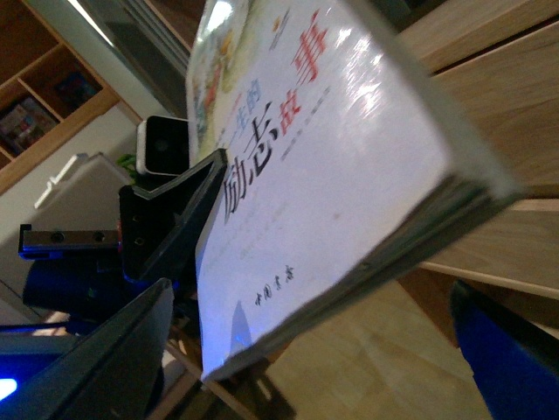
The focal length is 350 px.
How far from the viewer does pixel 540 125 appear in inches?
10.77

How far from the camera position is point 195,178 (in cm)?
17.9

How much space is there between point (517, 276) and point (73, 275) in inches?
18.54

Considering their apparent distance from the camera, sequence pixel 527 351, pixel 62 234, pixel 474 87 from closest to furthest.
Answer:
pixel 527 351, pixel 62 234, pixel 474 87

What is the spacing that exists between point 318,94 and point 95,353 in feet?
0.279

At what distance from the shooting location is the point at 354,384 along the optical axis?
39.39 inches

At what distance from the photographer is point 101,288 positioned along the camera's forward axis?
0.699 feet

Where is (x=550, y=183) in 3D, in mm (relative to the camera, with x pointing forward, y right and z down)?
(306, 241, -27)

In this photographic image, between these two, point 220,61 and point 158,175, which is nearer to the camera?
point 220,61

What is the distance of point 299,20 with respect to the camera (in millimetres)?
120

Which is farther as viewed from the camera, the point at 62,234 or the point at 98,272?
the point at 98,272

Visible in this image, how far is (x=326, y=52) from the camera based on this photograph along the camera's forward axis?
0.330 feet

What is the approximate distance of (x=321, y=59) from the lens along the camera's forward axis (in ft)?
0.334

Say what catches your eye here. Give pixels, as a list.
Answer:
- paperback (332, 174)

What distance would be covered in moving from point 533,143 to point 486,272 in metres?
0.227

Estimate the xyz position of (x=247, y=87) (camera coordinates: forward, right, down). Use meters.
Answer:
(0.155, -0.014, -0.056)

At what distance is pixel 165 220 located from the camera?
0.200 meters

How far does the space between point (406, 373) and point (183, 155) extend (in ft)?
2.948
